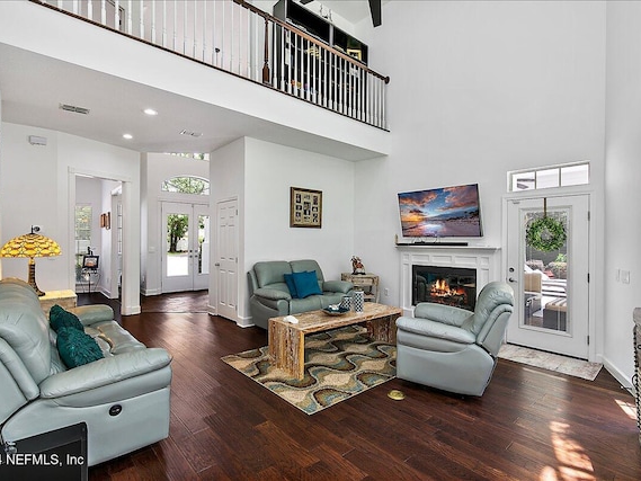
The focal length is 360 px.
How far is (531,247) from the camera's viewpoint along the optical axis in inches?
183

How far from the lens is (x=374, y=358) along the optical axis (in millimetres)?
4122

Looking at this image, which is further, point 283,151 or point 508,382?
point 283,151

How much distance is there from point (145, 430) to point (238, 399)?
0.94 m

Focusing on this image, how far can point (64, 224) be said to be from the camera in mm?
5345

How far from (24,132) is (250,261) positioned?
359 centimetres

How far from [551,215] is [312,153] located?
3765mm

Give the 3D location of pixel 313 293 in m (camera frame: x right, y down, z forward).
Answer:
(-0.10, 0.80, 5.38)

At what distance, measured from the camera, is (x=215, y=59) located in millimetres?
5392

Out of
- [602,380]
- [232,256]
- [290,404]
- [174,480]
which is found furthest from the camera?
[232,256]

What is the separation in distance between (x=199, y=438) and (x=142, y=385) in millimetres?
620

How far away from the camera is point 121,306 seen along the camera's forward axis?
6.81m

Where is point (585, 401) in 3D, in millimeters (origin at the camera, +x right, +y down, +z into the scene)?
(2308, 1405, 3123)

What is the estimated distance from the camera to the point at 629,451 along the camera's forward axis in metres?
2.40

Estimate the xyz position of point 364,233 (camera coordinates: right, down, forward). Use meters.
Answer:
(0.83, -0.13, 6.81)

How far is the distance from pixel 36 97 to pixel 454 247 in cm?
555

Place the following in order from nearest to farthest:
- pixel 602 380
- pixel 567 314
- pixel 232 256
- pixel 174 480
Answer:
pixel 174 480, pixel 602 380, pixel 567 314, pixel 232 256

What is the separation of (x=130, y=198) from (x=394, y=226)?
15.1 feet

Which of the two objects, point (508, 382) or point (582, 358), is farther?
point (582, 358)

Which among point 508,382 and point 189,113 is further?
point 189,113

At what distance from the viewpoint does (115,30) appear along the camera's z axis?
3.34 m

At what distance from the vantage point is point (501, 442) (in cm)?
250

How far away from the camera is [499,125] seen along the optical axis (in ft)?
16.4
